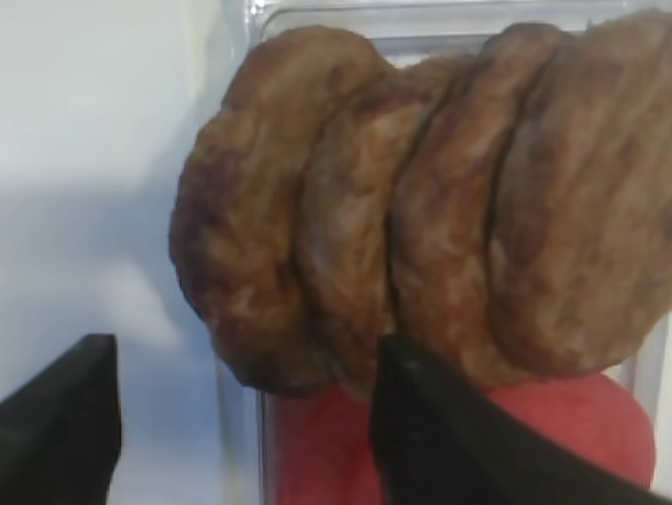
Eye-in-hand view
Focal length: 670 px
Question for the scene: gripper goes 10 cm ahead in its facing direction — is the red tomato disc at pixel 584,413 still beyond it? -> no
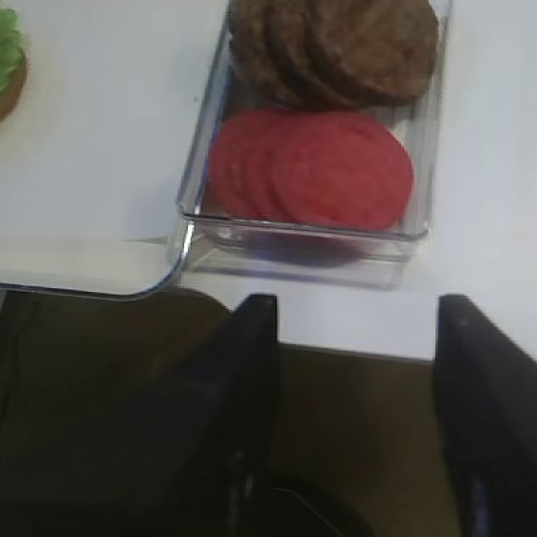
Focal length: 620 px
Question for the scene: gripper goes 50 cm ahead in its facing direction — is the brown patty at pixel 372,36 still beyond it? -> no
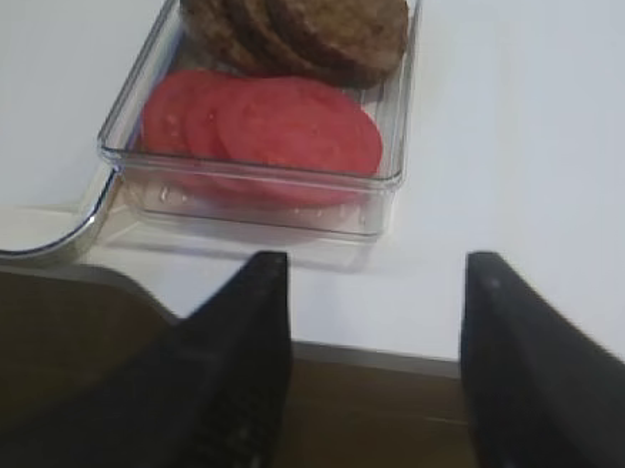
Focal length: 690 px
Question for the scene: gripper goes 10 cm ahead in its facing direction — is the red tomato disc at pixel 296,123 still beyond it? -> yes
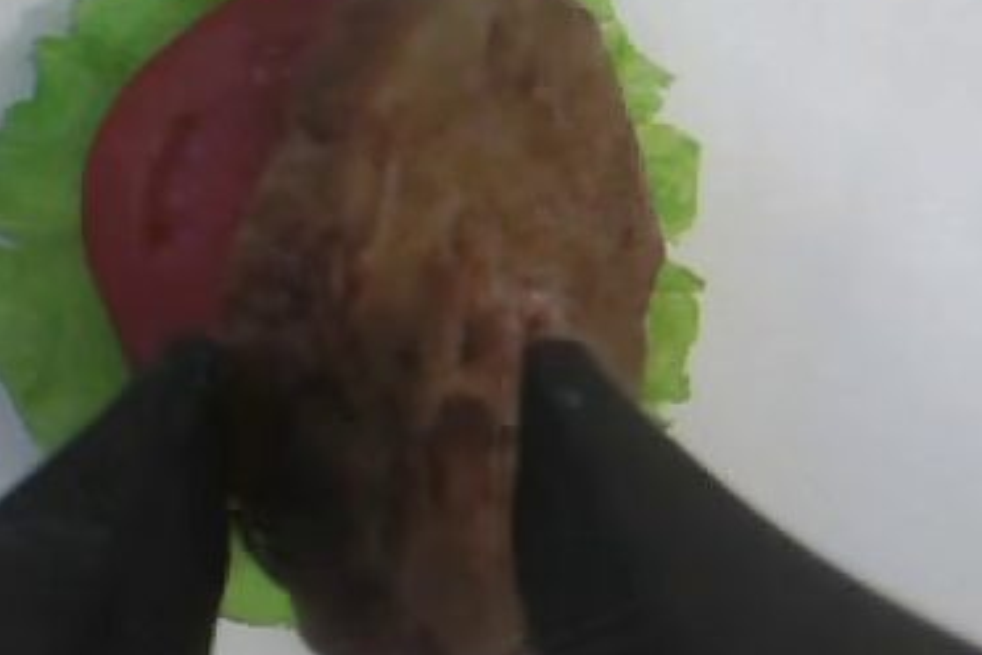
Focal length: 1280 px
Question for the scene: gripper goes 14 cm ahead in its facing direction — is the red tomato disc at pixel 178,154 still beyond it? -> no
